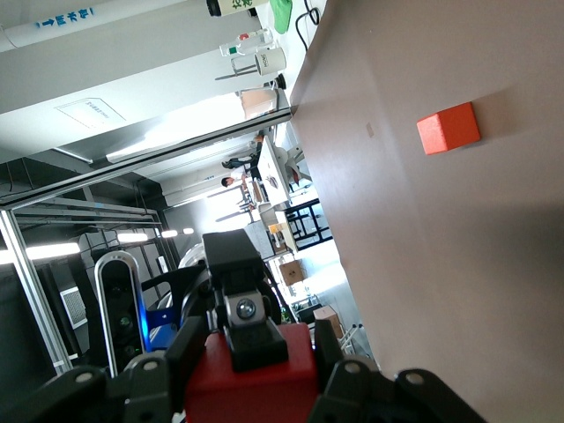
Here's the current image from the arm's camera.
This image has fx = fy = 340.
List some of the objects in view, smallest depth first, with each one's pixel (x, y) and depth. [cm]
1. red cube: [285, 392], 12.3 cm
2. red cube: [455, 127], 42.2 cm
3. white mug: [273, 60], 126.6 cm
4. clear plastic bottle: [248, 43], 134.7 cm

